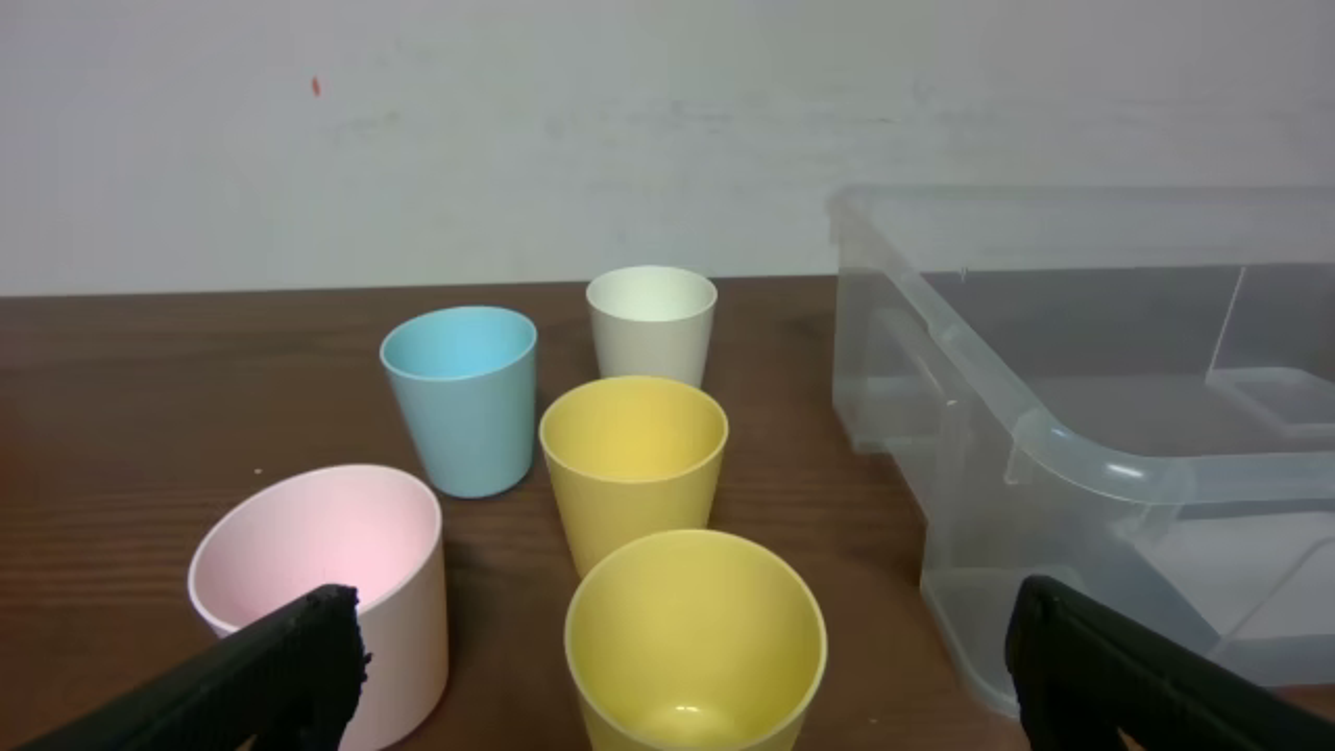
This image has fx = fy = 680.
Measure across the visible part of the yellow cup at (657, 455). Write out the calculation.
Physical size ≈ 7.4 cm
Edges: (552, 490), (727, 432)
Apparent size = √((727 - 552)² + (490 - 432)²) = 184 px
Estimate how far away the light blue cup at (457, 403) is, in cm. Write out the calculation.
Physical size ≈ 9.9 cm
Edges: (457, 307), (457, 495)
Apparent size = 495 - 307 = 188 px
Distance from the camera = focal length × physical size / apparent size = 680 × 9.9 / 188 = 35.8 cm
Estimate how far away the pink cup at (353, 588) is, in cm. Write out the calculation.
Physical size ≈ 9.5 cm
Edges: (254, 496), (445, 674)
Apparent size = √((445 - 254)² + (674 - 496)²) = 261 px
Distance from the camera = focal length × physical size / apparent size = 680 × 9.5 / 261 = 24.8 cm
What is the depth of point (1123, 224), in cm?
40.5
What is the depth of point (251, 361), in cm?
47.7
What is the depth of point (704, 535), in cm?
22.5
